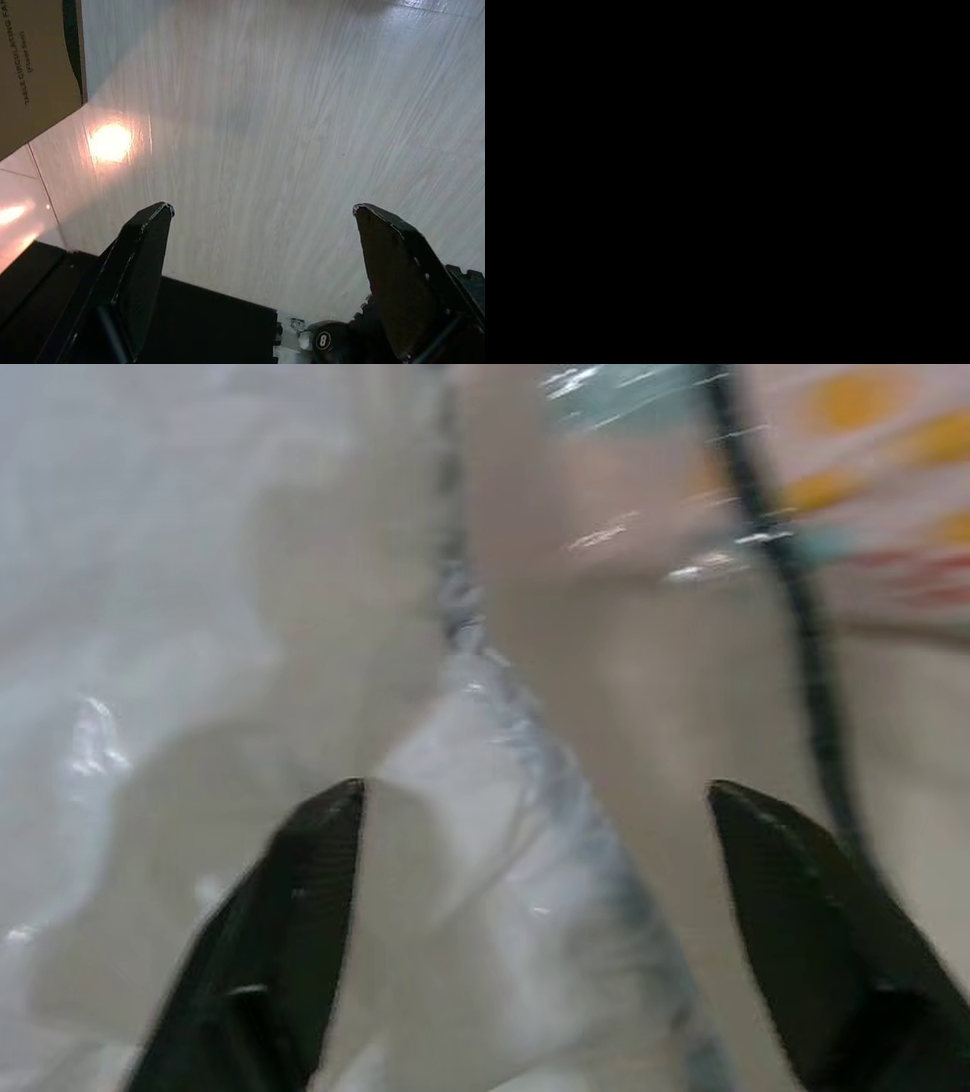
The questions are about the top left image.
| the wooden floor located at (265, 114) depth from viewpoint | 24.7in. |
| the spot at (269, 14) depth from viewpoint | 20.2in. |
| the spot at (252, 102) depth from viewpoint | 24.3in. |
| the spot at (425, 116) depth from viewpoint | 22.7in. |
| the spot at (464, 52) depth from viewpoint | 19.7in. |
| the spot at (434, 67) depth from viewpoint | 20.5in. |
